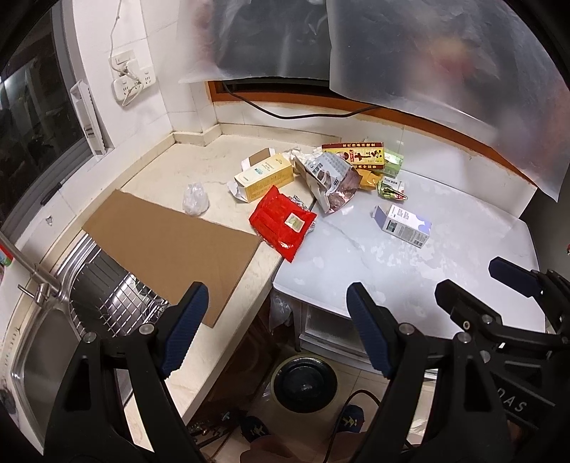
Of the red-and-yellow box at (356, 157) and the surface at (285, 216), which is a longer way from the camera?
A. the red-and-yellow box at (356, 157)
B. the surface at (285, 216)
A. the red-and-yellow box at (356, 157)
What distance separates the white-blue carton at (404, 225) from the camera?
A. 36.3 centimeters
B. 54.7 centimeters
A. 36.3 centimeters
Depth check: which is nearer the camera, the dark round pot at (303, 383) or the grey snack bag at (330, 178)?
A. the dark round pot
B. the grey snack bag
B. the grey snack bag
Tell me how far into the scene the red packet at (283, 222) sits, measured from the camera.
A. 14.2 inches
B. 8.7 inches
A. 14.2 inches
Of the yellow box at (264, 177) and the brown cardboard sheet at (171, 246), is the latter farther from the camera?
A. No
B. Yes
A. No
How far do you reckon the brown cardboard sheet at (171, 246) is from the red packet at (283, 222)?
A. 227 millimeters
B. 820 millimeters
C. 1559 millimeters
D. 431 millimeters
A. 227 millimeters
